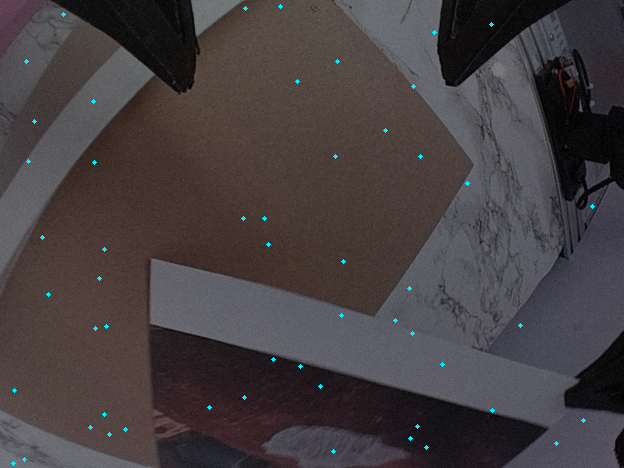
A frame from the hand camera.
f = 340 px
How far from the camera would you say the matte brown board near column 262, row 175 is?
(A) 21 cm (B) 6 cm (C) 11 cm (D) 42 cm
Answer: (A)
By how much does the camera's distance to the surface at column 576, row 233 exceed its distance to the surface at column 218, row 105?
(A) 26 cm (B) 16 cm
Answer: (A)
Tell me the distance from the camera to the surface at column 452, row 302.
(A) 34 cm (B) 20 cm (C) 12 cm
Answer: (A)
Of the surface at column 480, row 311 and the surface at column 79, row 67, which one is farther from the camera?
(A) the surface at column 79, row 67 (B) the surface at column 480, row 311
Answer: (B)
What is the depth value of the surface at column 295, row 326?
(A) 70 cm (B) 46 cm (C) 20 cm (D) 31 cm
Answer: (C)
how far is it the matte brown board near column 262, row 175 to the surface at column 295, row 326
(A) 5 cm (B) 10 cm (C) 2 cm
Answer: (B)
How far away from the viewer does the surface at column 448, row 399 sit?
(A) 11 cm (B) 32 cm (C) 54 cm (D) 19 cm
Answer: (D)
